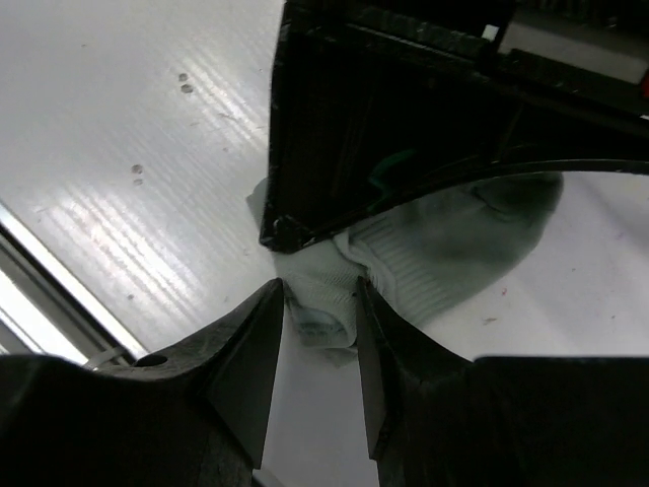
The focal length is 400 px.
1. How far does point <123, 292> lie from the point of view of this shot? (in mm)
154 millimetres
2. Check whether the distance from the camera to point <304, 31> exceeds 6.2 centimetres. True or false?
true
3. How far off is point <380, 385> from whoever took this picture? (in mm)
76 millimetres
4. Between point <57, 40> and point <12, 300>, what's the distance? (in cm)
10.4 centimetres
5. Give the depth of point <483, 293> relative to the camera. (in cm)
17.5 centimetres
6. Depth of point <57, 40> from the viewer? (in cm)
15.9 centimetres
